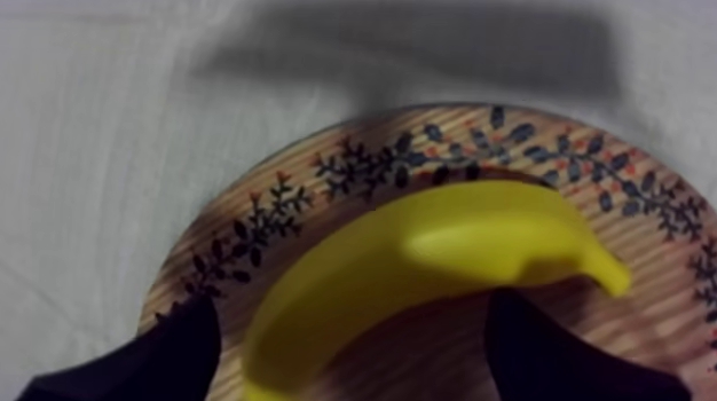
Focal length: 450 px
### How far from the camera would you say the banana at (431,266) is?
0.123 m

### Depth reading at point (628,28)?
0.140 m

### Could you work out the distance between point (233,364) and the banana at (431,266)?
0.104 m

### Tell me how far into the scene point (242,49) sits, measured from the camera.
0.170 m

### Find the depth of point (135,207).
0.185 m

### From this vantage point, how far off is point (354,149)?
0.154 m

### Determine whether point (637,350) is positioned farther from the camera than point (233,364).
No

